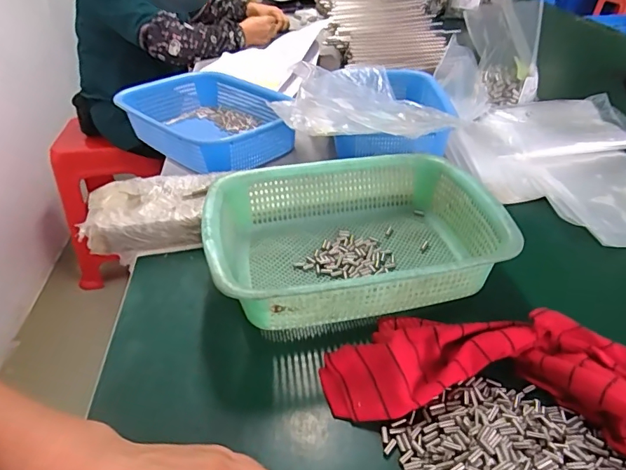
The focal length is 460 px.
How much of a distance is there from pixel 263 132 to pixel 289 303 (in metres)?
0.356

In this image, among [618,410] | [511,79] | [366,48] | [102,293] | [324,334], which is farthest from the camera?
[102,293]

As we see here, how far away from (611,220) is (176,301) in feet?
1.782

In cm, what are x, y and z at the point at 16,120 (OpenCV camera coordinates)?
(-107.9, -42.0, 177.8)

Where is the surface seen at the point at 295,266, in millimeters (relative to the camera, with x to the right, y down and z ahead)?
(-19, 35, 520)

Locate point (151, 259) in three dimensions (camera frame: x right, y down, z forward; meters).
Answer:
(-0.185, 0.029, 0.548)

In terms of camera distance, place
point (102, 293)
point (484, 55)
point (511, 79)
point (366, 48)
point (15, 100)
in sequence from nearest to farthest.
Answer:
point (511, 79), point (484, 55), point (366, 48), point (102, 293), point (15, 100)

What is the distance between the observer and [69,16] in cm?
185.2

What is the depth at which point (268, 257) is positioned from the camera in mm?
524

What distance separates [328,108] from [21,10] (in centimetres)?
170.6

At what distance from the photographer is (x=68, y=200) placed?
149.9 centimetres

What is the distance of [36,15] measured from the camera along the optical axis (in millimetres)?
1818

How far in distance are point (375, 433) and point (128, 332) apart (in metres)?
0.257

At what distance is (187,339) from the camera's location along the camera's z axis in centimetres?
45.5

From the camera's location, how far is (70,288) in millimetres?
1632

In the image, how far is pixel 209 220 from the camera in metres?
0.460

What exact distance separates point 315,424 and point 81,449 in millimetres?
169

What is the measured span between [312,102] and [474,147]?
0.280 meters

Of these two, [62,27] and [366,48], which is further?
[62,27]

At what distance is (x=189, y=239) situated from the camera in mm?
565

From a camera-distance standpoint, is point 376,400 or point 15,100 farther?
point 15,100

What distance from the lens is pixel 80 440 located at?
288mm

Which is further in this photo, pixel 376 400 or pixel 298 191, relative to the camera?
pixel 298 191
